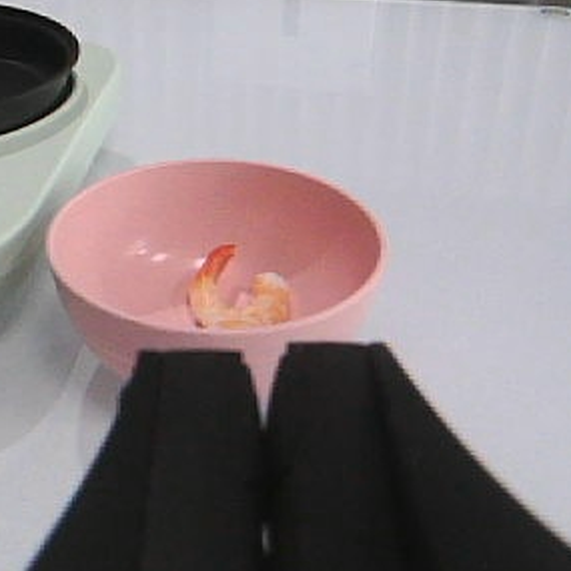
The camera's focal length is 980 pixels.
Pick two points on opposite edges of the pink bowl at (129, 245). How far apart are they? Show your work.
Physical size: about 12.1 cm
Opposite edges: (49, 247), (370, 298)
Size in pixels = sqrt((370 - 49)^2 + (298 - 247)^2) = 325 px
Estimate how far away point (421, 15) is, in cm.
84.8
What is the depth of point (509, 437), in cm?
37.7
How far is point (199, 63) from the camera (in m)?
0.72
